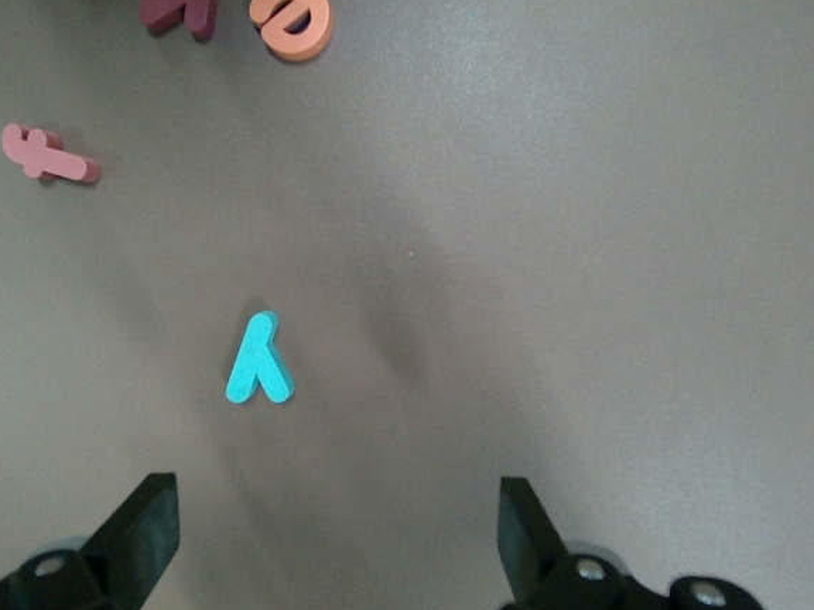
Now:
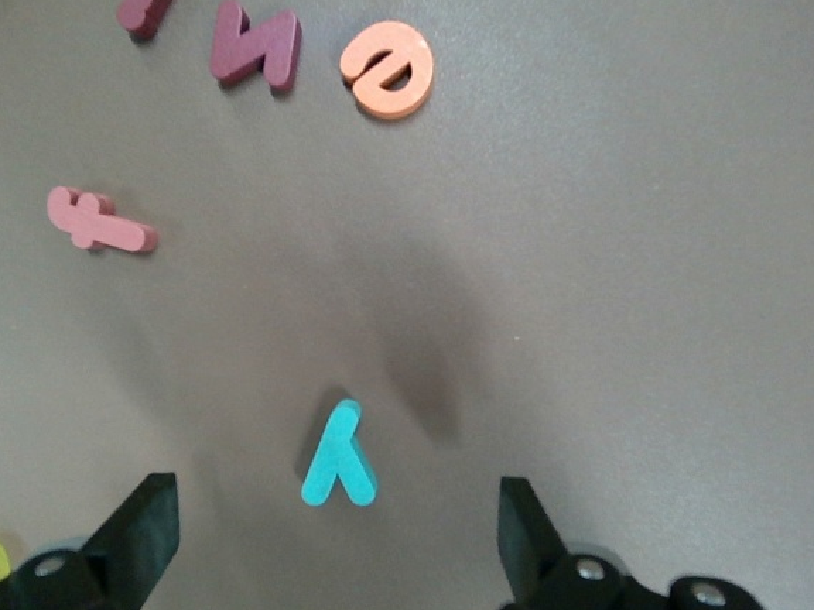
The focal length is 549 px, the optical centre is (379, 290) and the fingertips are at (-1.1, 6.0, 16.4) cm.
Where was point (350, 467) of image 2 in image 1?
[267, 369]
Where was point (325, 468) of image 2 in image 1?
[246, 369]
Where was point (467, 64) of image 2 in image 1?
[361, 10]
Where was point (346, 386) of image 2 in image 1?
[265, 298]
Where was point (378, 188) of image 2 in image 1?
[288, 122]
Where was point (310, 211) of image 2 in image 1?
[231, 143]
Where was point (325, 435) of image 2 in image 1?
[245, 340]
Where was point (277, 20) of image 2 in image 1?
out of view
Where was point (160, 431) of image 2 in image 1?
[102, 343]
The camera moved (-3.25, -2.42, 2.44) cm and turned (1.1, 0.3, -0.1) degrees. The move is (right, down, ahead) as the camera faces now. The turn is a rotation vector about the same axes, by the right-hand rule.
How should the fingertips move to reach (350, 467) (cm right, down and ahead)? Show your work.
In image 1: (267, 369)
Lens distortion: small
With the camera's turn undone = (267, 369) rotated by (-1.1, -0.3, 0.1) degrees = (264, 380)
Shift in y = 380 - 467 = -87 px
Pixels from centre = 380 - 290 = 90 px
Depth = (focal length * move down - pixels from centre * move ahead) / shift = (549 * (-2.42) - 90 * 2.44) / (-87) = (-1328.58 - 219.6) / (-87) = -1548.18 / (-87) = 17.8 cm
Right of the camera = (x - centre x) * depth / focal length = (350 - 379) * 17.8 / 549 = -0.9 cm
Down from the camera = (y - centre y) * depth / focal length = (467 - 290) * 17.8 / 549 = 5.7 cm
From the fingertips = (right, down, depth) - fingertips = (-0.9, 5.7, 17.8) - (-1.1, 6.0, 16.4) = (0.2, -0.3, 1.4) cm
Between the fingers? maybe
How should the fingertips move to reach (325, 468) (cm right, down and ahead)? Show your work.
In image 1: (246, 369)
Lens distortion: small
With the camera's turn undone = (246, 369) rotated by (-1.1, -0.3, 0.1) degrees = (242, 380)
Shift in y = 380 - 468 = -88 px
Pixels from centre = 380 - 290 = 90 px
Depth = (focal length * move down - pixels from centre * move ahead) / shift = (549 * (-2.42) - 90 * 2.44) / (-88) = (-1328.58 - 219.6) / (-88) = -1548.18 / (-88) = 17.6 cm
Right of the camera = (x - centre x) * depth / focal length = (325 - 379) * 17.6 / 549 = -1.7 cm
Down from the camera = (y - centre y) * depth / focal length = (468 - 290) * 17.6 / 549 = 5.7 cm
From the fingertips = (right, down, depth) - fingertips = (-1.7, 5.7, 17.6) - (-1.1, 6.0, 16.4) = (-0.6, -0.3, 1.2) cm
Between the fingers? maybe
